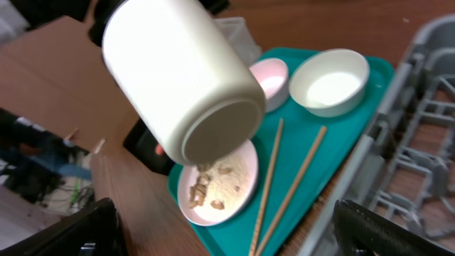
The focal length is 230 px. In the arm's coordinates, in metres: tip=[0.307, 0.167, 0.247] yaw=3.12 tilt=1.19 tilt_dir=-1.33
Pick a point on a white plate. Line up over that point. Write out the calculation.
White plate: pixel (214, 216)
Going straight down, the gripper lands: below the picture
Gap right in the picture ~ -0.188 m
Gap up in the picture ~ 0.099 m
Picture right, in the arm's axes = (cos(yaw), sin(yaw)) = (cos(3.12), sin(3.12)) = (-1.000, 0.022)
Picture up, in the arm's axes = (-sin(yaw), cos(yaw)) = (-0.022, -1.000)
Move = gap right * picture right + gap up * picture up = -0.188 * (-1.000, 0.022) + 0.099 * (-0.022, -1.000) = (0.186, -0.103) m
Goal = tip + move = (0.307, 0.167) + (0.186, -0.103) = (0.493, 0.064) m
Length of the move = sqrt(0.186**2 + (-0.103)**2) = 0.213 m
Lined up before the move (within 0.02 m)? 0.213 >= 0.02, so no
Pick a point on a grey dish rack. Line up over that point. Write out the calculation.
Grey dish rack: pixel (384, 153)
Going straight down, the gripper lands: below the picture
Gap right in the picture ~ 0.085 m
Gap up in the picture ~ 0.116 m
Picture right, in the arm's axes = (cos(yaw), sin(yaw)) = (cos(3.12), sin(3.12)) = (-1.000, 0.022)
Picture up, in the arm's axes = (-sin(yaw), cos(yaw)) = (-0.022, -1.000)
Move = gap right * picture right + gap up * picture up = 0.085 * (-1.000, 0.022) + 0.116 * (-0.022, -1.000) = (-0.088, -0.114) m
Goal = tip + move = (0.307, 0.167) + (-0.088, -0.114) = (0.219, 0.053) m
Length of the move = sqrt((-0.088)**2 + (-0.114)**2) = 0.144 m
Lined up before the move (within 0.02 m)? 0.144 >= 0.02, so no
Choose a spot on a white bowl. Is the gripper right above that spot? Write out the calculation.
White bowl: pixel (329, 79)
Going straight down, the gripper lands: below the picture
Gap right in the picture ~ 0.060 m
Gap up in the picture ~ 0.263 m
Picture right, in the arm's axes = (cos(yaw), sin(yaw)) = (cos(3.12), sin(3.12)) = (-1.000, 0.022)
Picture up, in the arm's axes = (-sin(yaw), cos(yaw)) = (-0.022, -1.000)
Move = gap right * picture right + gap up * picture up = 0.060 * (-1.000, 0.022) + 0.263 * (-0.022, -1.000) = (-0.066, -0.262) m
Goal = tip + move = (0.307, 0.167) + (-0.066, -0.262) = (0.241, -0.095) m
Length of the move = sqrt((-0.066)**2 + (-0.262)**2) = 0.270 m
Lined up (within 0.02 m)? 0.270 >= 0.02, so no
